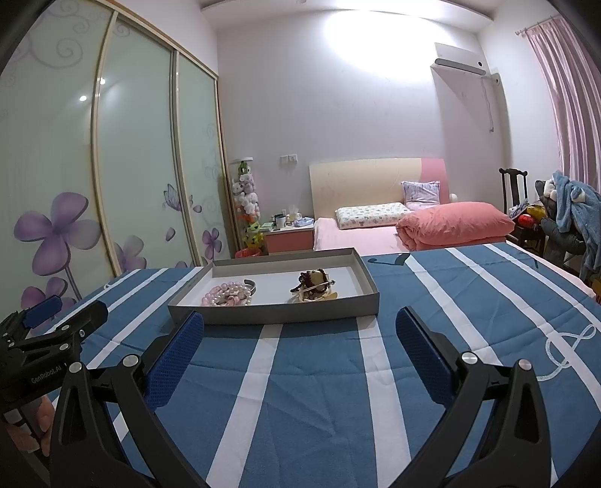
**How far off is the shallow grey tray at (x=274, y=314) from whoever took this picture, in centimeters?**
Around 30.7 centimeters.

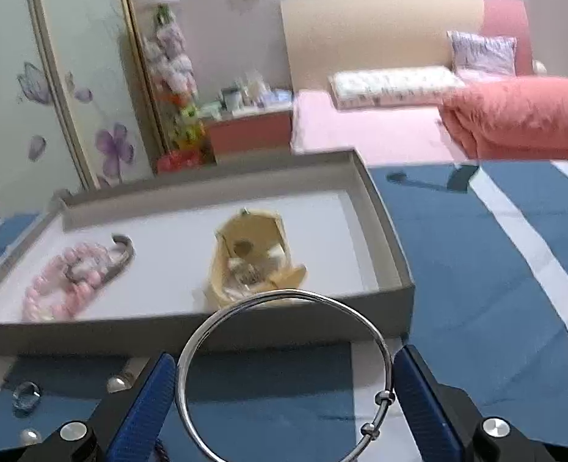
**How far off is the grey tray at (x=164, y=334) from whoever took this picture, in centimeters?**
Around 19.1 centimeters.

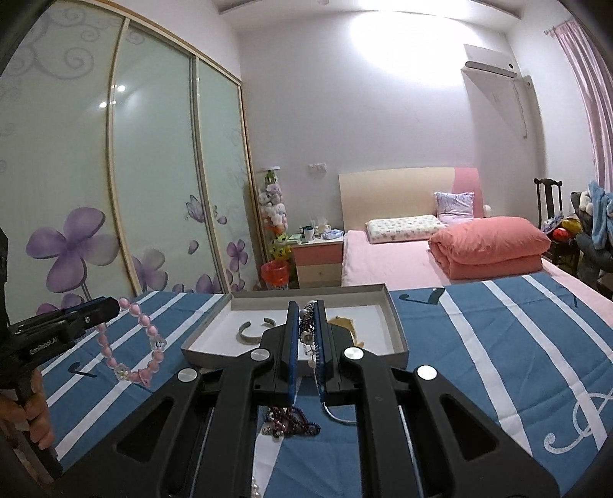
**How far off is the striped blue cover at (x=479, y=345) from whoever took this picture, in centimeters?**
Around 25.2 centimeters.

